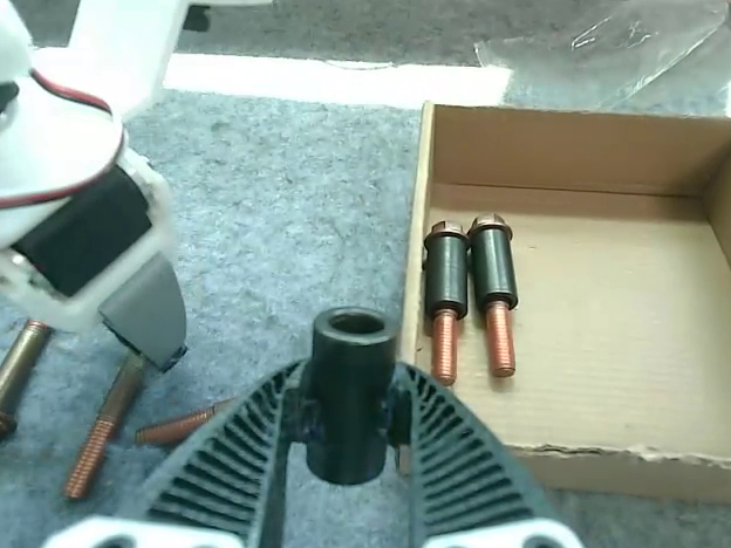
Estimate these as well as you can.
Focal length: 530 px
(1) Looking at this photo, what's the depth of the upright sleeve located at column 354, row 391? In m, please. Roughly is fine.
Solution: The depth is 0.11 m.
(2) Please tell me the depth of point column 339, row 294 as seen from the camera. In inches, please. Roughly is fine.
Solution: I'd say 9 in.
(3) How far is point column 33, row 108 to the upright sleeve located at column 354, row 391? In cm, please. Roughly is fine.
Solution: My estimate is 10 cm.
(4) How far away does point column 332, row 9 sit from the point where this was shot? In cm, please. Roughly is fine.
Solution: Estimated at 39 cm.
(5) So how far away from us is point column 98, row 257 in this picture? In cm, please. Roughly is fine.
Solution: Around 14 cm.
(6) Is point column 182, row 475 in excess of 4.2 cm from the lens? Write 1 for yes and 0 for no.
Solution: 1
